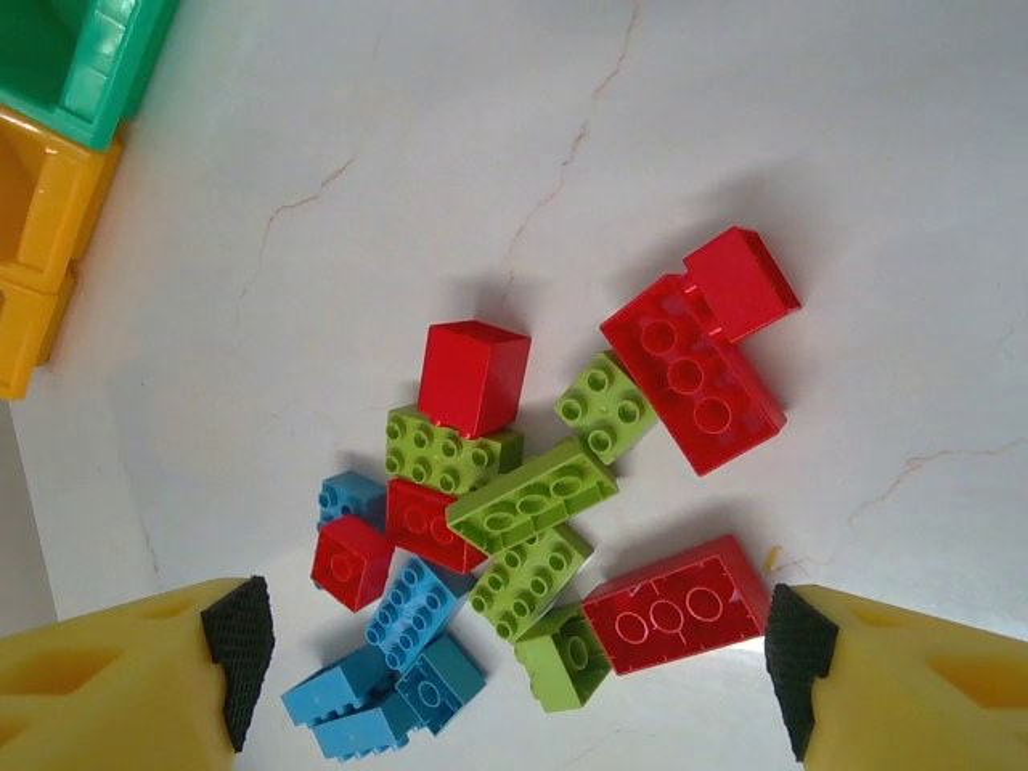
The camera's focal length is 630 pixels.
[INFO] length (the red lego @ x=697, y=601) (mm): 66
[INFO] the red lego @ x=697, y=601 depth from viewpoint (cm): 22.7
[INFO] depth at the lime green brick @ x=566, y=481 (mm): 255
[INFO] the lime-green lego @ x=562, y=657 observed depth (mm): 256
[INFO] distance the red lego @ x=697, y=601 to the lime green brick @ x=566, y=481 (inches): 2.6
